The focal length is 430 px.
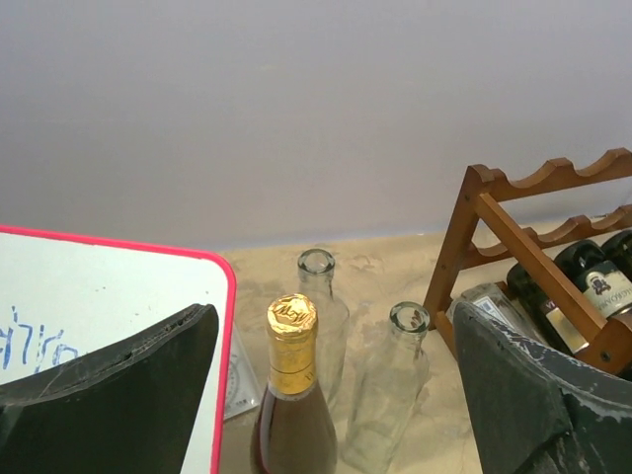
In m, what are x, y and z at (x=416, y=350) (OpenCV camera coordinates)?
(0.077, 0.087, 0.320)

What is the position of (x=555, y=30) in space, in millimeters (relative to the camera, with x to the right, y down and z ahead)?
(319, -276, 535)

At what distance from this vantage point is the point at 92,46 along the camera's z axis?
1.586 ft

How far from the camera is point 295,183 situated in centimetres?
64.6

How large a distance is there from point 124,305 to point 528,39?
22.43 inches

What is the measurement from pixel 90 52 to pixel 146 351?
1.616ft

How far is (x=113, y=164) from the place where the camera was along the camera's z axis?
58.4 cm

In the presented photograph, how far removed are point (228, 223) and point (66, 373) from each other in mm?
600

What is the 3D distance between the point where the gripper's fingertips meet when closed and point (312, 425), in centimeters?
17.2

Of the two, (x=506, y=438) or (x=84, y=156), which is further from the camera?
(x=84, y=156)

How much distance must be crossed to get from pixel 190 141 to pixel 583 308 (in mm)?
492

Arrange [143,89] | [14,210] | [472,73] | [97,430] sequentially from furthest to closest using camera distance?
[14,210], [472,73], [143,89], [97,430]

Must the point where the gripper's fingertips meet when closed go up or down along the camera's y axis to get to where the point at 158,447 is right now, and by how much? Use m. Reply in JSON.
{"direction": "down", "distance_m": 0.026}

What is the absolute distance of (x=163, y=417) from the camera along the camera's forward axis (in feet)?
0.363

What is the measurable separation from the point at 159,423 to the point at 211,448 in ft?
0.893

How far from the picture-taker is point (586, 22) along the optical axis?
1.752ft

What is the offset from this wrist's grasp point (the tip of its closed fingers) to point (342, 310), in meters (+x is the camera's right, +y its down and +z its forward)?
(0.019, 0.042, 0.245)

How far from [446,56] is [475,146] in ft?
0.533

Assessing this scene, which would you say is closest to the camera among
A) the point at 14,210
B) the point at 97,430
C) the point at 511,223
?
the point at 97,430

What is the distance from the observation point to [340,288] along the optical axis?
0.656m

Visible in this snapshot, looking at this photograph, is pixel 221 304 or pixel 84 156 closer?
pixel 221 304

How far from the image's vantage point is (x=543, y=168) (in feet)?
1.498

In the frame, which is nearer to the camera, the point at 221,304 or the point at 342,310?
the point at 221,304

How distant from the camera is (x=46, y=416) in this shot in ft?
0.233

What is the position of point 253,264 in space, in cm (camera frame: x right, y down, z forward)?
(-9.8, 4.4, 69.1)

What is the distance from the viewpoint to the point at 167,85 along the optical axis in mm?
522

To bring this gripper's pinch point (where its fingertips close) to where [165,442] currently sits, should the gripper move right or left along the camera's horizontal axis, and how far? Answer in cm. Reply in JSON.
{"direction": "left", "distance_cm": 4.5}
